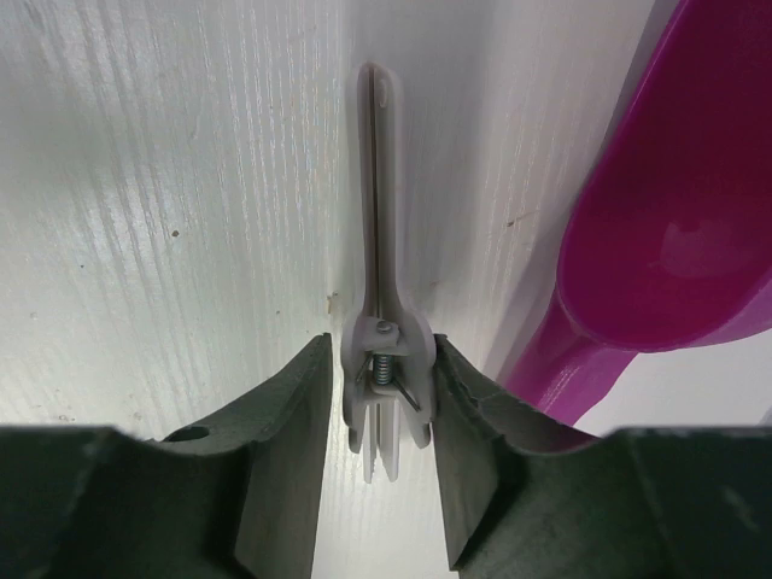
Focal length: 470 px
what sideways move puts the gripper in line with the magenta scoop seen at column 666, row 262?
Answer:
Right 7.2 cm
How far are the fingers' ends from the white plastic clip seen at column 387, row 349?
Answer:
1.6 cm
